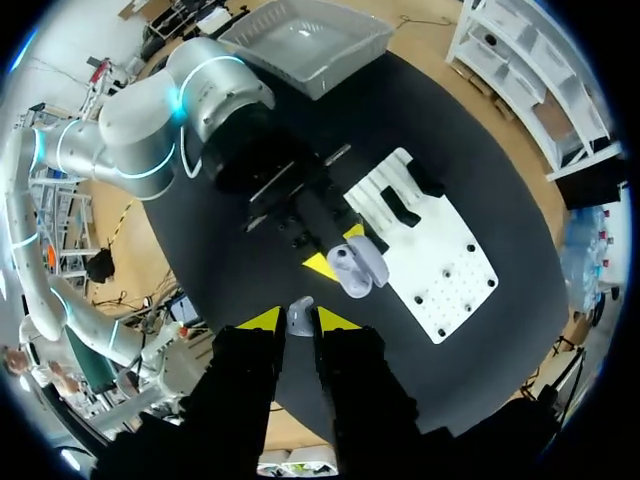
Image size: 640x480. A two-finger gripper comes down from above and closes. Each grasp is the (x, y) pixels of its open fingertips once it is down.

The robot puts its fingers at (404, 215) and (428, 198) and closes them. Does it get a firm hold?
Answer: No

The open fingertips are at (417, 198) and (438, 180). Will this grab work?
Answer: Yes

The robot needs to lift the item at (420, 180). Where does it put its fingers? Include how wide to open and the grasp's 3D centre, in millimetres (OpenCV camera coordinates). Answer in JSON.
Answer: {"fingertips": [[411, 190], [432, 172]], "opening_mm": 48, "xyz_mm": [172, -78, 277]}

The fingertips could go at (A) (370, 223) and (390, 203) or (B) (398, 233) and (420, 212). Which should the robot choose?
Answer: B

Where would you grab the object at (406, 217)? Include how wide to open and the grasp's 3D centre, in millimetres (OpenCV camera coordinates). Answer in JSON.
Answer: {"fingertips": [[386, 218], [407, 199]], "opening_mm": 43, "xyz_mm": [130, -36, 286]}

